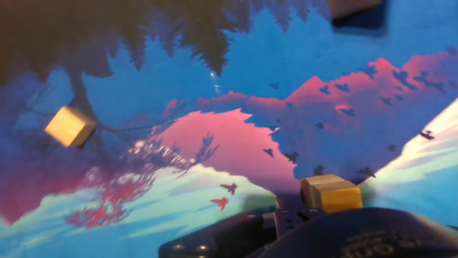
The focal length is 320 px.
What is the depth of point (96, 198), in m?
0.368
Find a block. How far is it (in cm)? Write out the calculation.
Location: (70, 127)
Opposite edges: (55, 116), (86, 139)
Apparent size = √((86 − 55)² + (139 − 116)²) = 39 px
True size ≈ 3.9 cm
Distance from the camera = focal length × true size ÷ apparent size = 320 × 3.9 ÷ 39 = 32.0 cm
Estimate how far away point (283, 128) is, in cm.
36.4
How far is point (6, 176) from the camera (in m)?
0.369
